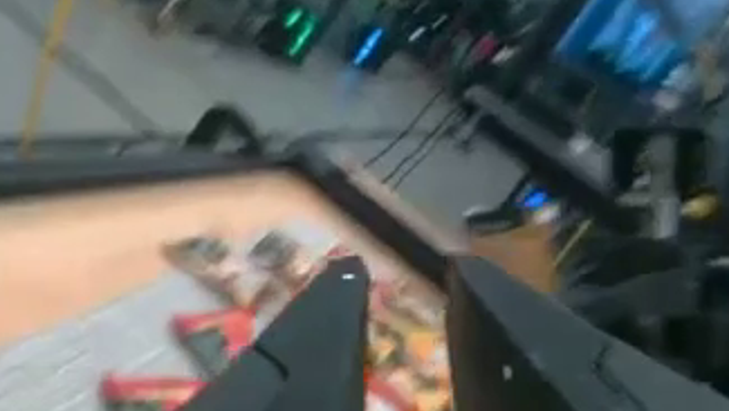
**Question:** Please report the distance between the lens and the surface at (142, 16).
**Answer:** ~4.11 m.

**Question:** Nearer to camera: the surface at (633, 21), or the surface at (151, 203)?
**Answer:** The surface at (151, 203).

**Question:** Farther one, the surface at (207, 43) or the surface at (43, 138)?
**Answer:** The surface at (207, 43).

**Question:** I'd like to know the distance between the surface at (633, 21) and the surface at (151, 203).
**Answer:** ~1.06 m.

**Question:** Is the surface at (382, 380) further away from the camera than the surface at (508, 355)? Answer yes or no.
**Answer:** Yes.

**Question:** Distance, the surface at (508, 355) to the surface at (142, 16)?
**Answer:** ~4.38 m.

